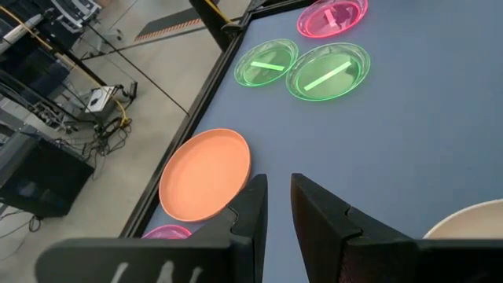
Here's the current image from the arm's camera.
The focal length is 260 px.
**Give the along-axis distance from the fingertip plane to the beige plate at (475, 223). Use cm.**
About 11.1 cm

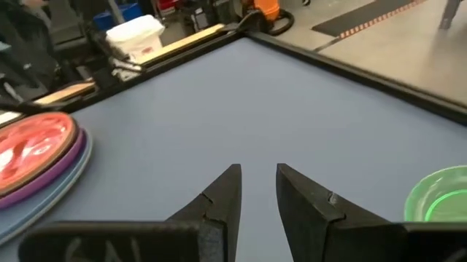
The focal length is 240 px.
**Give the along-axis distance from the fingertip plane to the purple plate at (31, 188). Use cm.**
About 17.1 cm

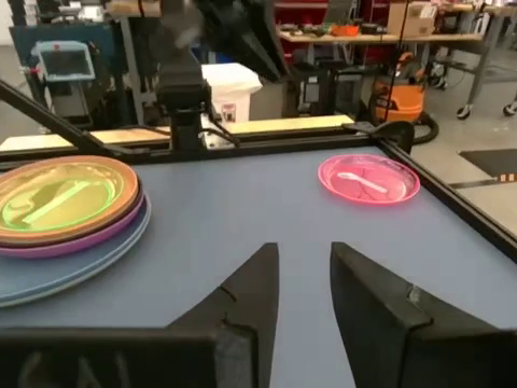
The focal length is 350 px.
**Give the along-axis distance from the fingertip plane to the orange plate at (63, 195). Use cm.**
About 30.7 cm

